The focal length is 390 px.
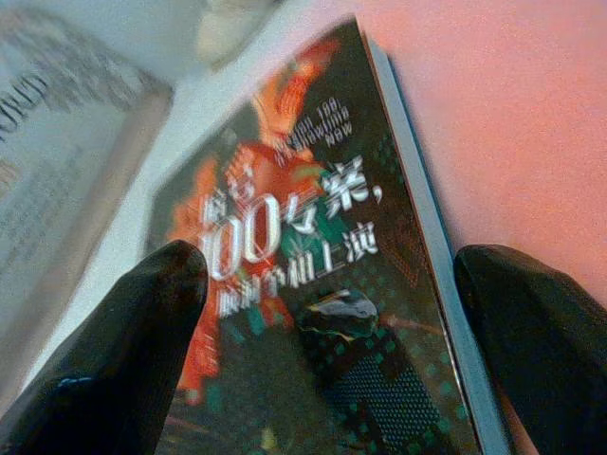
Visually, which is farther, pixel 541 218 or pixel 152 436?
pixel 541 218

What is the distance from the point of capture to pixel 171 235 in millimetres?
188

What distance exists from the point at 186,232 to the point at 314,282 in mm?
86

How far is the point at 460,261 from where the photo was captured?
0.10 meters

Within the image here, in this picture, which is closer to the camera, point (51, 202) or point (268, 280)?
point (268, 280)

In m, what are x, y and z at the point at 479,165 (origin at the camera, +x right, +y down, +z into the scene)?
(0.053, -0.019, 0.116)

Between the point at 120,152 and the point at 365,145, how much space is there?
39.49 inches

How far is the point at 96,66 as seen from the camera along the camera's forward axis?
42.22 inches

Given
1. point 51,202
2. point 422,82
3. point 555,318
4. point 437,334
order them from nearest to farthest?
point 555,318 → point 437,334 → point 422,82 → point 51,202

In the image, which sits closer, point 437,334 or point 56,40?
point 437,334

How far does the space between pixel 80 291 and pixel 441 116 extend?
0.73m

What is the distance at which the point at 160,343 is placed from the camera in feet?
0.24

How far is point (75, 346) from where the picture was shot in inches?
2.42

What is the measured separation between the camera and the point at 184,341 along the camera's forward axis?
3.60 inches

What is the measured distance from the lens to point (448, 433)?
8.0 centimetres

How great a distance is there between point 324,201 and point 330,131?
27 mm

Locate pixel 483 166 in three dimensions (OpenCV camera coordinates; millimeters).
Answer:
(54, -18, 115)

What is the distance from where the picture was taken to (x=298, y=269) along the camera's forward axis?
122mm

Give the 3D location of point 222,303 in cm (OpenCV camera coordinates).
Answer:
(-2.9, 2.8, 14.0)

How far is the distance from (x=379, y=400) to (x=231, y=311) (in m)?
0.06

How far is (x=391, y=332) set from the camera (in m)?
0.10

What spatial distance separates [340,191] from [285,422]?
69 millimetres

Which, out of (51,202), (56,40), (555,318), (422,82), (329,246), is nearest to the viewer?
(555,318)
